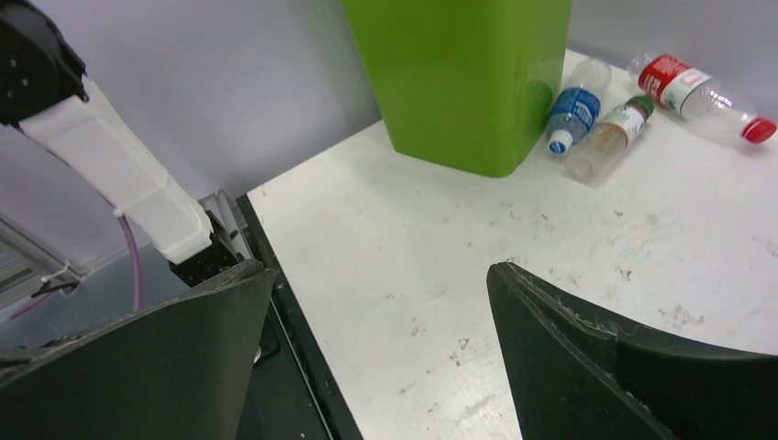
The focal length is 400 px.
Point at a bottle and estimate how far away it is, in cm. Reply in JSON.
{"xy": [576, 107], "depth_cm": 59.5}
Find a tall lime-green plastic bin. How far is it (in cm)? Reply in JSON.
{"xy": [462, 57], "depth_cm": 48.4}
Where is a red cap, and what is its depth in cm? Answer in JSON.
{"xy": [757, 137], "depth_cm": 51.7}
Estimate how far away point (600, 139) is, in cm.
55.4
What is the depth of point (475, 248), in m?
0.541
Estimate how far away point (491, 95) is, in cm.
50.9
